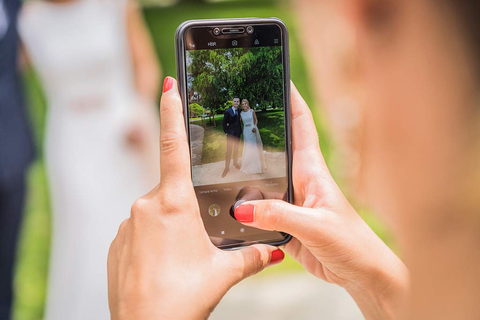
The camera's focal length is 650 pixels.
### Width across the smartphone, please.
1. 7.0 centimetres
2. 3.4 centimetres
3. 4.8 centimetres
1

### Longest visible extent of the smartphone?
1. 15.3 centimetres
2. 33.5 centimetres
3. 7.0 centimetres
1

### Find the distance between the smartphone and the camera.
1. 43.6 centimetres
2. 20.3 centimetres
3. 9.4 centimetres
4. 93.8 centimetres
1

